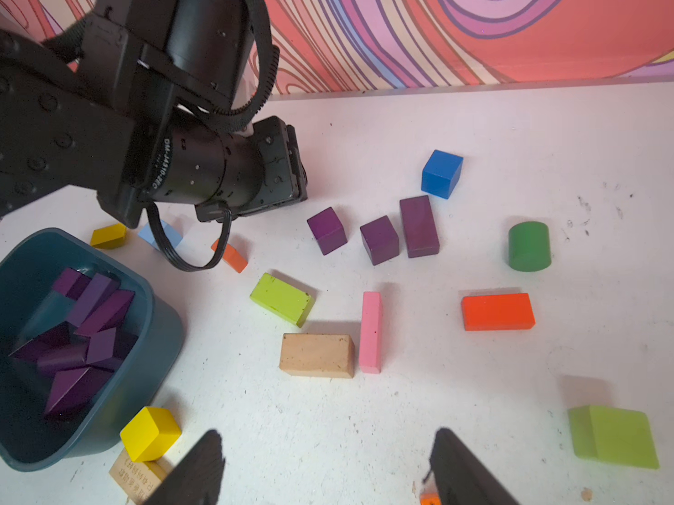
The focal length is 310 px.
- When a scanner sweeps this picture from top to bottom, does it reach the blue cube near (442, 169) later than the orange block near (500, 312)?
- no
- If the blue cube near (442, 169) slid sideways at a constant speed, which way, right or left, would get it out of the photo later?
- left
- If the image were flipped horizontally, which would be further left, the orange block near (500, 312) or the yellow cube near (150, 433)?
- the orange block
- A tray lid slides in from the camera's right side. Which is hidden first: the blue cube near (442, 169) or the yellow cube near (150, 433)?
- the blue cube
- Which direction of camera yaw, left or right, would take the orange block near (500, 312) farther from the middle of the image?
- left
